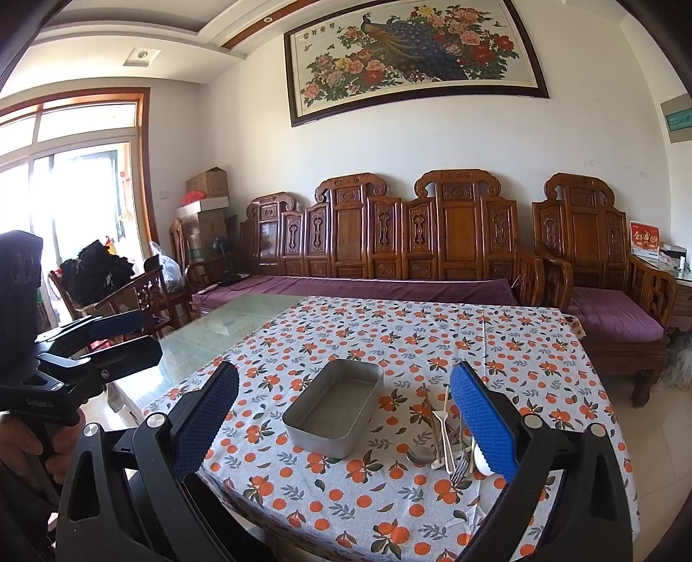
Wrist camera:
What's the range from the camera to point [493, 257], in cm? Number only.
133.0

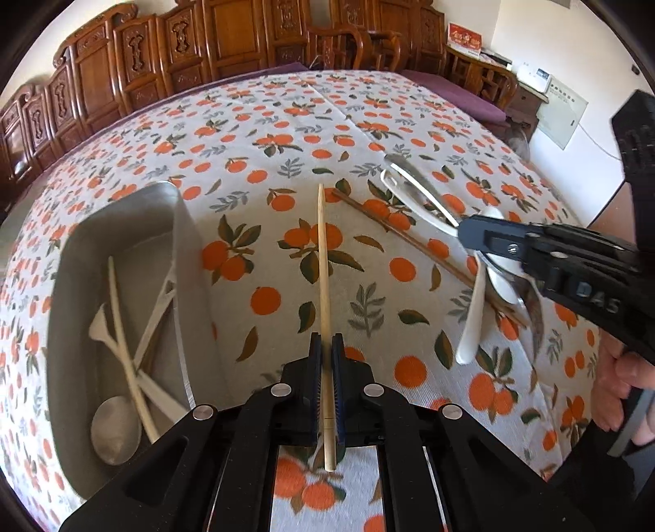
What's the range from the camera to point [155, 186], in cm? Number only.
14.8

